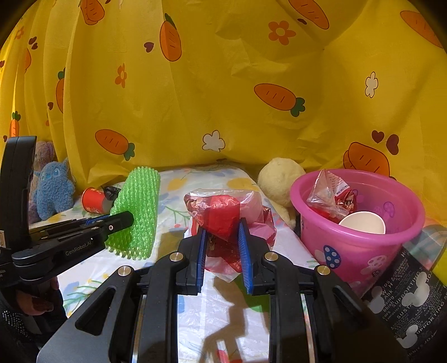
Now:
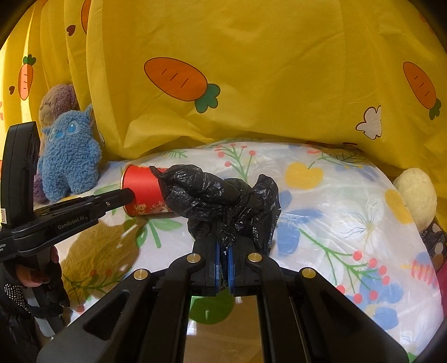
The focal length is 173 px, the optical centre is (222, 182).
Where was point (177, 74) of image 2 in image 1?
[112, 139]
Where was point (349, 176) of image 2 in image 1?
[205, 177]
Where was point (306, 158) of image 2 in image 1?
[182, 174]
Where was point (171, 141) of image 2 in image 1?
[113, 179]
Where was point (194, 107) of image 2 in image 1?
[124, 157]
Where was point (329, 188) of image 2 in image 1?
[188, 185]
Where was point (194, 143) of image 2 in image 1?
[126, 178]
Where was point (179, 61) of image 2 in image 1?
[113, 130]
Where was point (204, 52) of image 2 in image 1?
[124, 125]
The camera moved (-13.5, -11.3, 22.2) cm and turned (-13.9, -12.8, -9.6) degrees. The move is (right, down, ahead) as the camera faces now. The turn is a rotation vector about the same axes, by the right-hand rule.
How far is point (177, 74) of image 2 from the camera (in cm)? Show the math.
Match in image 1: (112, 139)
Lens distortion: too large to triangulate
Estimated depth: about 28.1 cm
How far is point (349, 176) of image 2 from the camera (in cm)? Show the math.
Match in image 1: (205, 177)
Lens distortion: too large to triangulate
Estimated depth: about 21.9 cm
